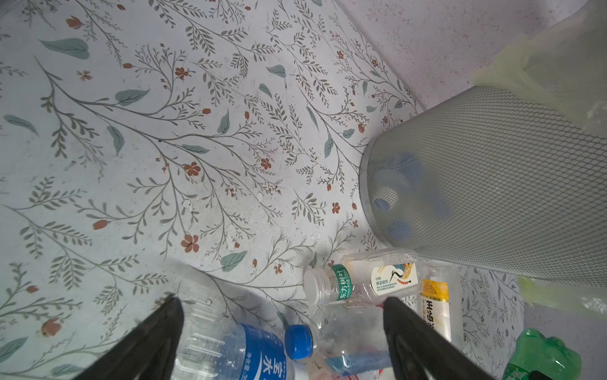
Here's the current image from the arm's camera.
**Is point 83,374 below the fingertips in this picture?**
Yes.

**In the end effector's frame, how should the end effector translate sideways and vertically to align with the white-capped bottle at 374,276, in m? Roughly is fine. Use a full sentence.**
To center the white-capped bottle at 374,276 on the tool axis, the gripper moves 0.11 m to the right and 0.12 m down.

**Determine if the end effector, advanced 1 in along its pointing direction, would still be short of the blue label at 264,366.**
yes

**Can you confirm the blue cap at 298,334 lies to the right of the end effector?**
yes

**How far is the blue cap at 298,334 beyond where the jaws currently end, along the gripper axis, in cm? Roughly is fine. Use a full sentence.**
In the pointing direction, the distance still to close between the jaws and the blue cap at 298,334 is 8 cm.

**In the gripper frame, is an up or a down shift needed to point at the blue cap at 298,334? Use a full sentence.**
In gripper coordinates, pointing straight at the blue cap at 298,334 requires the gripper to move down.

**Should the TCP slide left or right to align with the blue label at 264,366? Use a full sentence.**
The side of the gripper that the blue label at 264,366 is on is the left.

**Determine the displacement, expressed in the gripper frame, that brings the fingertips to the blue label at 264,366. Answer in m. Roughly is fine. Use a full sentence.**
Using the gripper's own axes, the move from the fingertips to the blue label at 264,366 is 0.02 m to the left, 0.13 m down and 0.04 m forward.

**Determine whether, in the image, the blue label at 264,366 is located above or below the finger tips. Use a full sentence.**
The blue label at 264,366 appears below the finger tips in the image.

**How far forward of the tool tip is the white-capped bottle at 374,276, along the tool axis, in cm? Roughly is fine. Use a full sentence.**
For the fingertips to be even with the white-capped bottle at 374,276, the arm must advance 13 cm.

